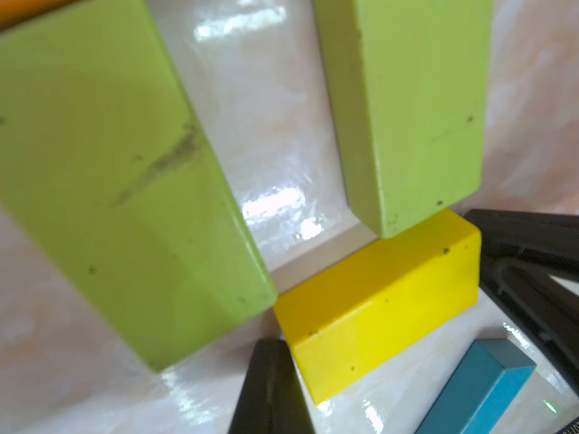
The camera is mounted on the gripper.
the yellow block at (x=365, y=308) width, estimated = 3.1 cm
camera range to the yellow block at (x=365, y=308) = 8.0 cm
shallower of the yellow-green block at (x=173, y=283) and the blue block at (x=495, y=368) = the yellow-green block
